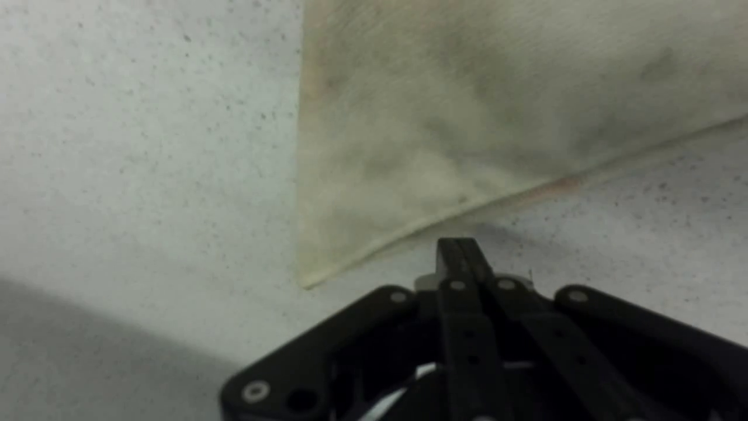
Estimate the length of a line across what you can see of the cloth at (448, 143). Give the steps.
Actual span ≈ 15.8 cm
Opposite edges: (298, 143), (717, 143)
Apparent span = 717 - 298 = 419 px
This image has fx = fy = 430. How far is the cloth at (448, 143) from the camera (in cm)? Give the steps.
Depth = focal length * actual span / apparent span = 430 * 15.8 / 419 = 16.2 cm
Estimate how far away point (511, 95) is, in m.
0.15
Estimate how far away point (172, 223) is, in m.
0.24
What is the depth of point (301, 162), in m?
0.20
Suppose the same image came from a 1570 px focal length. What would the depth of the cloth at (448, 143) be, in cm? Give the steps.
Depth = focal length * actual span / apparent span = 1570 * 15.8 / 419 = 59.2 cm
